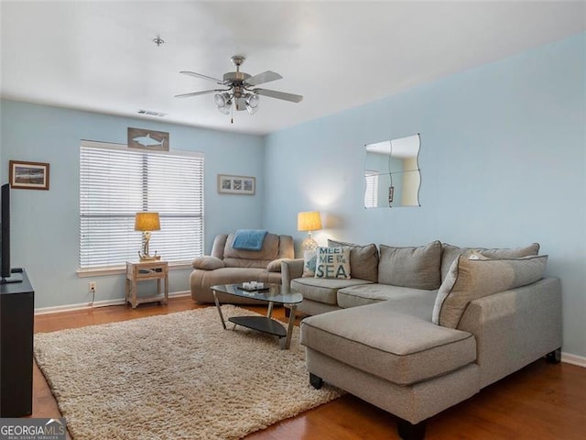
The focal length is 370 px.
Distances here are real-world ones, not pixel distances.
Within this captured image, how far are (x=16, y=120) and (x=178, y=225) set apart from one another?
2342mm

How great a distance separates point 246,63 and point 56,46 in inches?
60.3

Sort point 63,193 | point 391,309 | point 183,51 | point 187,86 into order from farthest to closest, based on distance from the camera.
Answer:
point 63,193 > point 187,86 > point 183,51 > point 391,309

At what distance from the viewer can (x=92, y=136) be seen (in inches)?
193

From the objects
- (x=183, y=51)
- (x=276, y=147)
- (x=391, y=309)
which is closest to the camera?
(x=391, y=309)

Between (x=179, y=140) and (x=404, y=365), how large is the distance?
190 inches

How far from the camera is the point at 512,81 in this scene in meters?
3.28

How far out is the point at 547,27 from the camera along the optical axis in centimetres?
277

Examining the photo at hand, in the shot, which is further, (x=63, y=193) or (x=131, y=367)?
(x=63, y=193)

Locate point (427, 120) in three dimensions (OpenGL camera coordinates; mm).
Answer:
(1422, 1053, -3945)

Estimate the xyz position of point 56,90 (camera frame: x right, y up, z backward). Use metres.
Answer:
(-2.56, 1.40, -4.03)

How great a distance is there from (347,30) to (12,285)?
2898 mm

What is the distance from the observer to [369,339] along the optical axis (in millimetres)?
2021

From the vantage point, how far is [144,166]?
17.5ft

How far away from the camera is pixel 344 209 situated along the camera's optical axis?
194 inches

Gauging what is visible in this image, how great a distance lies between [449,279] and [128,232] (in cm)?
446

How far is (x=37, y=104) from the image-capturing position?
453 cm

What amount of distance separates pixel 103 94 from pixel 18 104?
3.77ft

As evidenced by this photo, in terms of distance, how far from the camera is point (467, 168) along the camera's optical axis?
3592 millimetres

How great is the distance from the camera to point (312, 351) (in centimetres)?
244

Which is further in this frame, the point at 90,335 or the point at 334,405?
the point at 90,335

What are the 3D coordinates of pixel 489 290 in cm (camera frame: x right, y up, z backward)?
(119, -42, -226)

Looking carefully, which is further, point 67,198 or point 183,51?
point 67,198
